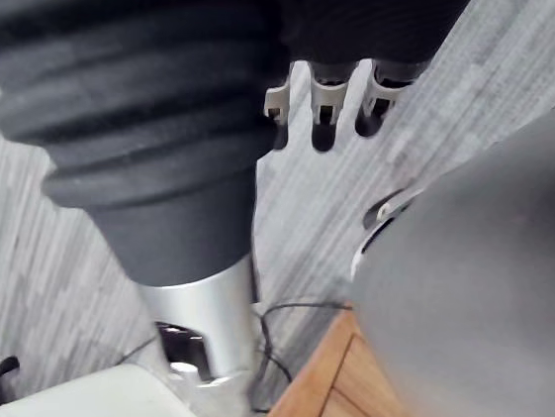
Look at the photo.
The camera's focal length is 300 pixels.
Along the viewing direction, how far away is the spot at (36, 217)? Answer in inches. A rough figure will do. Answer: Approximately 43 inches.
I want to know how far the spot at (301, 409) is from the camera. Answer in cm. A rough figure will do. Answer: Approximately 31 centimetres.
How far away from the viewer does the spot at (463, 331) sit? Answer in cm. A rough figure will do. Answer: 12 centimetres from the camera.
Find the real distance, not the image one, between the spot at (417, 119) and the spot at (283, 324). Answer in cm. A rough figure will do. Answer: The distance is about 51 centimetres.
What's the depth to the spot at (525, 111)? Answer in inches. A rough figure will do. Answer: About 20 inches.
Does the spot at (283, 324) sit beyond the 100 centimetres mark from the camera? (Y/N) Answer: N
